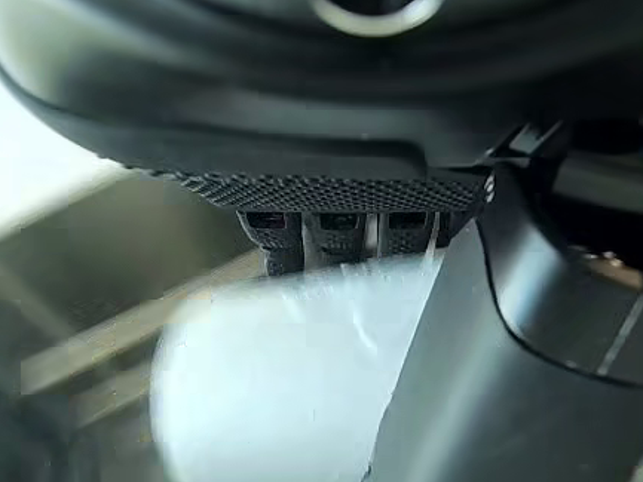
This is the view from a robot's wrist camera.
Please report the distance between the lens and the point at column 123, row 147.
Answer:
Roughly 0.07m.
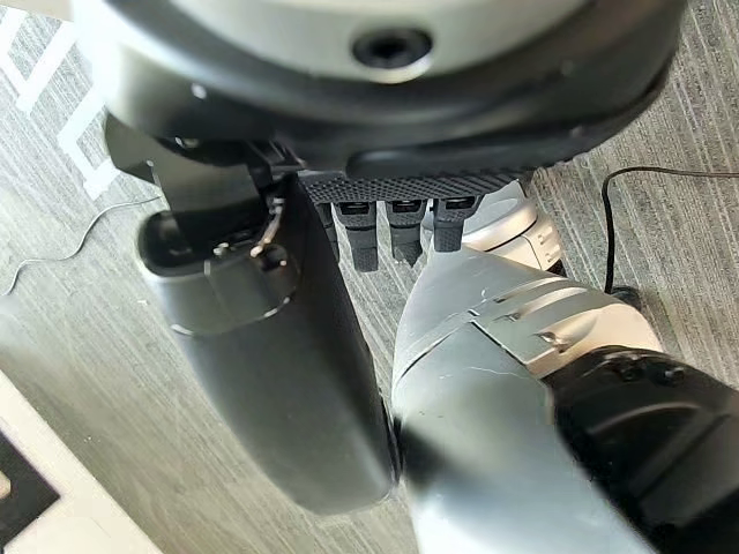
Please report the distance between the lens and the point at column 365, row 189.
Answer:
Roughly 0.09m.
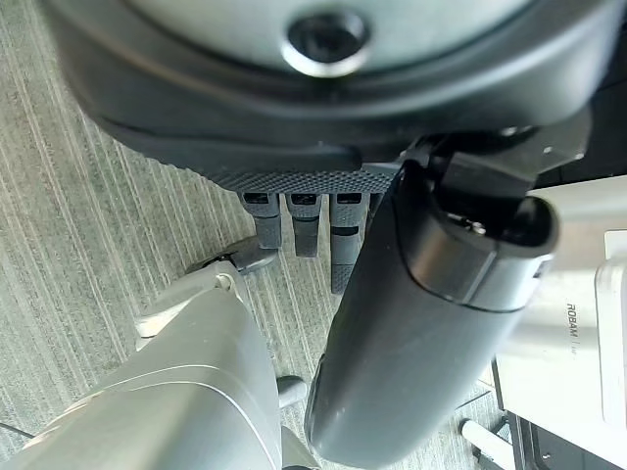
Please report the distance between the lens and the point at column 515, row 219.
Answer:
Roughly 0.06m.
